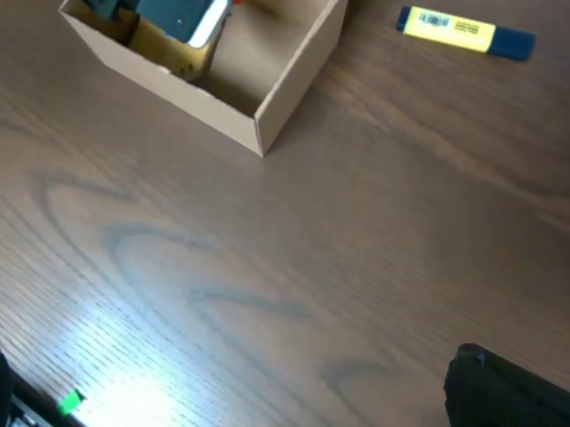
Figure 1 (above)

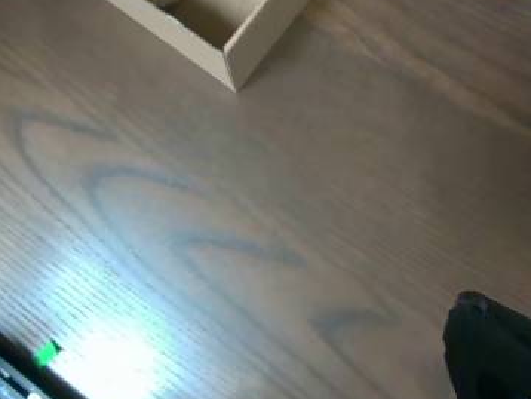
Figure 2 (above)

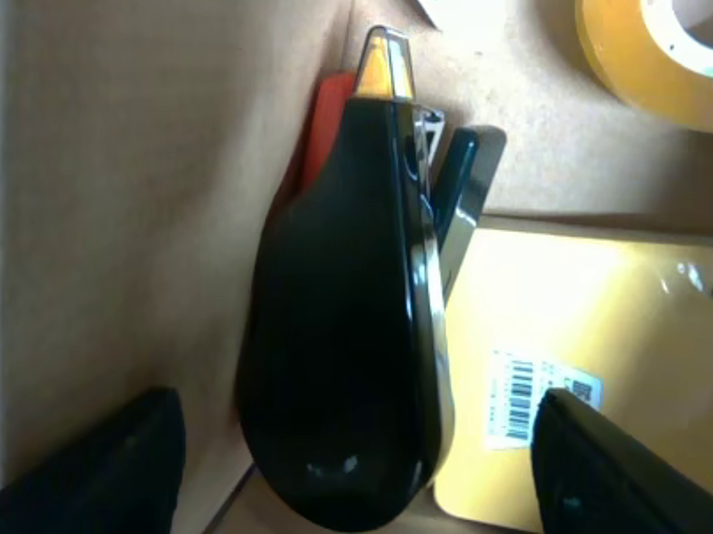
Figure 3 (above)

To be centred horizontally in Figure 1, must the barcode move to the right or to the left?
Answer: left
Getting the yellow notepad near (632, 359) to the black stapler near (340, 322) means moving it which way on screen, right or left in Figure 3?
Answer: left
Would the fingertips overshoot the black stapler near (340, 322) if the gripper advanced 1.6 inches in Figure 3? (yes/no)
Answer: Yes
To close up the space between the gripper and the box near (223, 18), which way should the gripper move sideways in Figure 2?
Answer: right
